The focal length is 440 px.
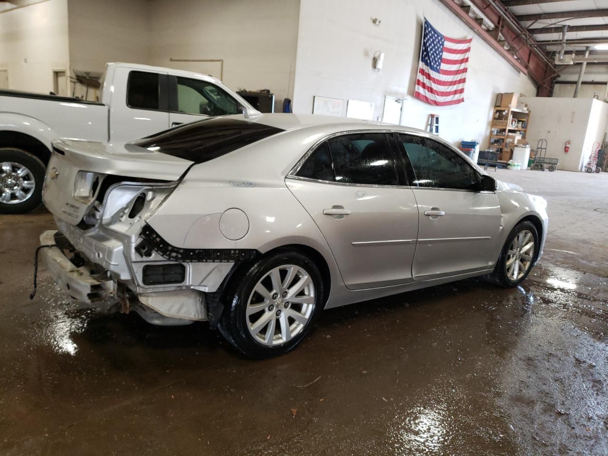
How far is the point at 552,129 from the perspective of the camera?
22.0 m

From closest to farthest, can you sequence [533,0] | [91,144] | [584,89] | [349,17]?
[91,144] < [349,17] < [533,0] < [584,89]

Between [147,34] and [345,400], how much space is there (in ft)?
41.6

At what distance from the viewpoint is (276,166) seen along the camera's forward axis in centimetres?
263

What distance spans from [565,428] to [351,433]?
1.18 m

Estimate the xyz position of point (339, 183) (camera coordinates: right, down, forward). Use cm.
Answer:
(23, -29, 286)

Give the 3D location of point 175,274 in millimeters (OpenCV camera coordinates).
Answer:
(-657, 238, 2273)

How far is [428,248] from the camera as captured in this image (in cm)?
337

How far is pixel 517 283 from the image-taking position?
174 inches

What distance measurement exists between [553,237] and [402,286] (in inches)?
188

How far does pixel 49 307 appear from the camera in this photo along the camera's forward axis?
10.3 ft

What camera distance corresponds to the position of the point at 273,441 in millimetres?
2039

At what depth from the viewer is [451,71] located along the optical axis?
14945 millimetres

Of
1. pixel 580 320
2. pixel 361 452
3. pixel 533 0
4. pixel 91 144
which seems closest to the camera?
pixel 361 452

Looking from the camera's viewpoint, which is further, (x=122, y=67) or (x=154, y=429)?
(x=122, y=67)

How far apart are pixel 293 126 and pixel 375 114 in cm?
955

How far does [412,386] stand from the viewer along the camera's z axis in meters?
2.60

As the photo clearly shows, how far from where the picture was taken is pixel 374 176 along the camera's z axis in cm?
306

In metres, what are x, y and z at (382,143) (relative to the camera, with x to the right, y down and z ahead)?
(0.57, -0.61, 3.21)

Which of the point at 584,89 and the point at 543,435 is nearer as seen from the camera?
the point at 543,435

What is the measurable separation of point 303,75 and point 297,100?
1.82 feet

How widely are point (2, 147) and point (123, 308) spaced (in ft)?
13.9

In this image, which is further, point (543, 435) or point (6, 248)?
point (6, 248)
